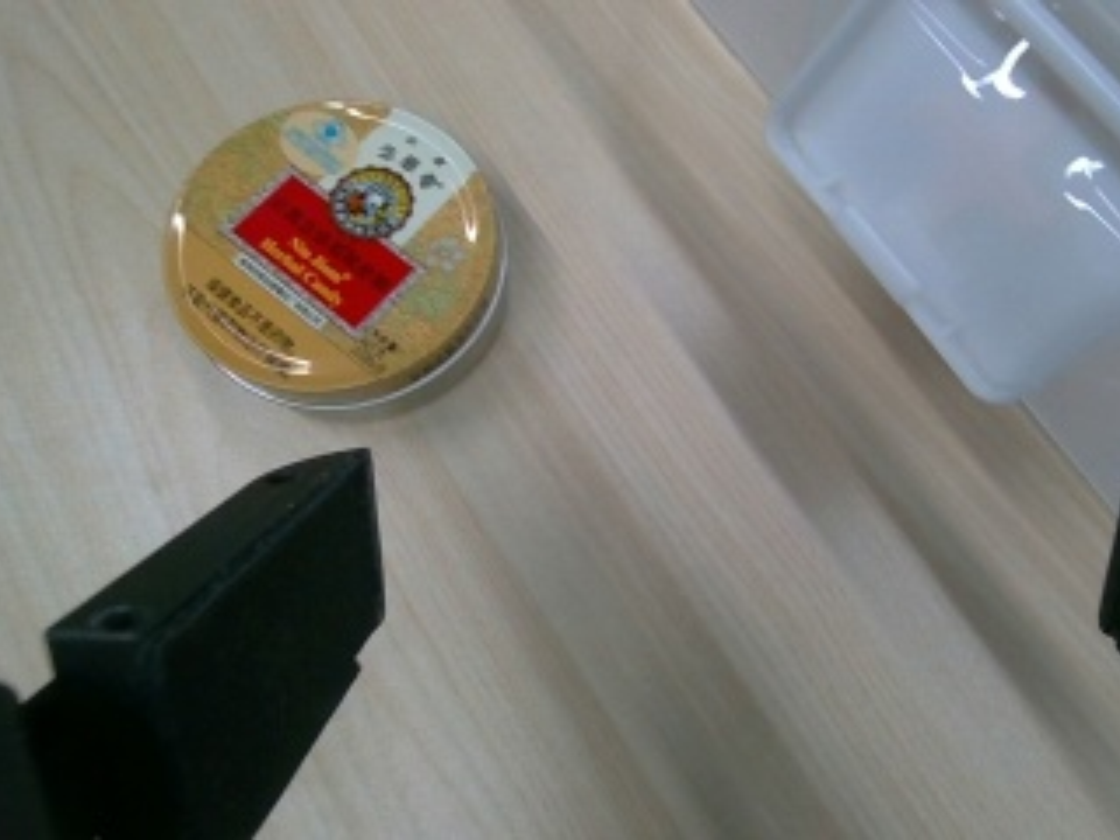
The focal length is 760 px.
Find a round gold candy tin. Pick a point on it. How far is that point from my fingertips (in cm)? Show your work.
Where the fingertips would meet: pixel (723, 478), depth ≈ 11.2 cm
Round gold candy tin: pixel (334, 239), depth ≈ 16.0 cm
Ahead = object depth - fingertip depth = 16.0 - 11.2 = 4.8 cm
Right of the fingertips ≈ -7.8 cm
Down from the fingertips ≈ -4.7 cm
Total distance = √(ahead² + right² + down²) = √(4.8² + (-7.8)² + (-4.7)²) = 10.3 cm
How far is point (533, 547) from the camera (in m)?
0.169
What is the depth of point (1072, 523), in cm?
17.8
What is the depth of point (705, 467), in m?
0.177
